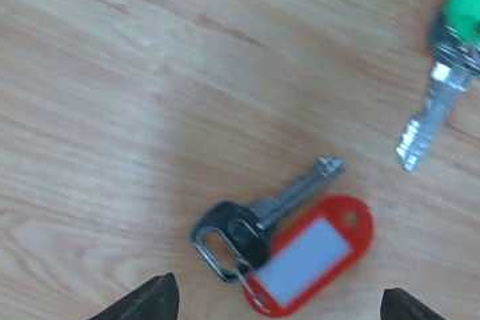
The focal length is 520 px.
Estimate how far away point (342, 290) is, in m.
0.175
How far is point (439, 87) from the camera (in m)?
0.155
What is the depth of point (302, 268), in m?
0.168
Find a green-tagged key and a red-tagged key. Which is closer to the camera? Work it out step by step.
Green-tagged key: at (479, 22), depth ~ 14.6 cm
Red-tagged key: at (331, 238), depth ~ 16.6 cm
Comparison: 14.6 < 16.6
Answer: green-tagged key
